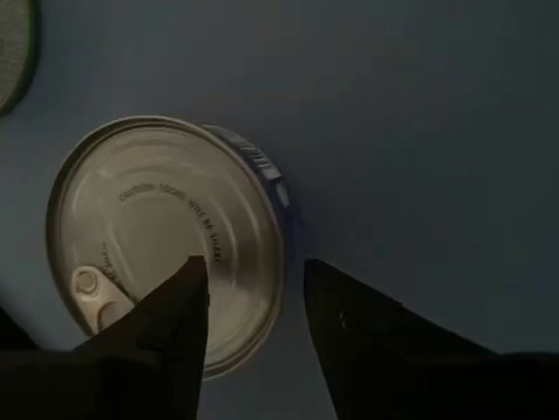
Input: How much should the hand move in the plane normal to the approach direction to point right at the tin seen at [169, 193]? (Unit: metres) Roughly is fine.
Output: 0.03m to the left, 0.02m up
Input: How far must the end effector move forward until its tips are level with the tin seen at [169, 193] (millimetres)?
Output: 15mm
